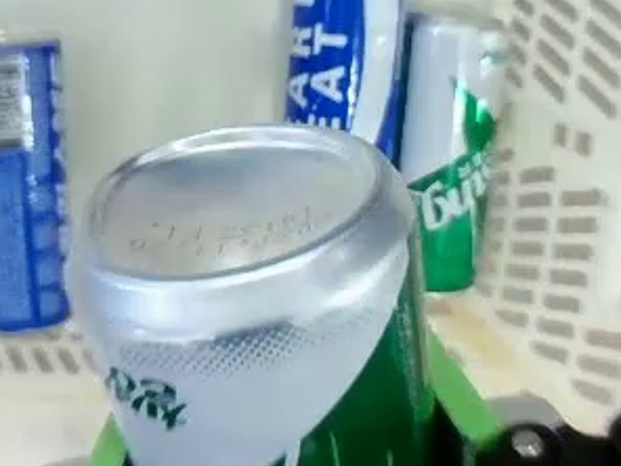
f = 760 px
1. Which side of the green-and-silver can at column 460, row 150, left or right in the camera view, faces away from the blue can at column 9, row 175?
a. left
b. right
b.
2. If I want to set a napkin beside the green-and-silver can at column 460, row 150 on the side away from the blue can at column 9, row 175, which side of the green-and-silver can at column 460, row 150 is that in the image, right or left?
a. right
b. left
a.
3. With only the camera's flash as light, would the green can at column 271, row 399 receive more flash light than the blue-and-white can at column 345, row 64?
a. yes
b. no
a.
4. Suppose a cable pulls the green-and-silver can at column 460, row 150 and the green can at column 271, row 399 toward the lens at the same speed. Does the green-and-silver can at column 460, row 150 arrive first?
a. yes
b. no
b.
